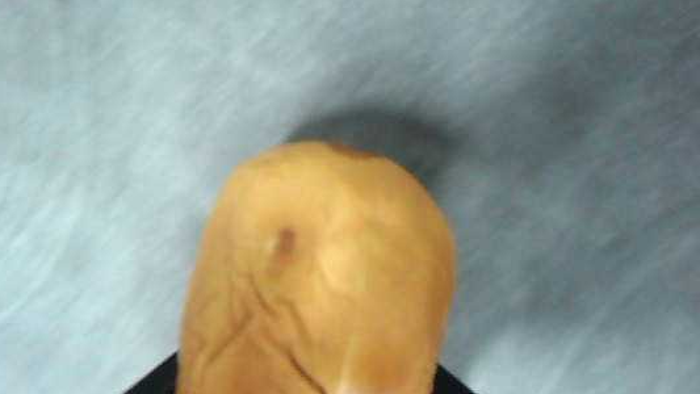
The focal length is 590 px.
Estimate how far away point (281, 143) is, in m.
0.131
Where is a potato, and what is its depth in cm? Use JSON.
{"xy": [313, 294], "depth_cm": 9.1}
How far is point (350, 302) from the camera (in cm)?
9.0
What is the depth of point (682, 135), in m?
0.115
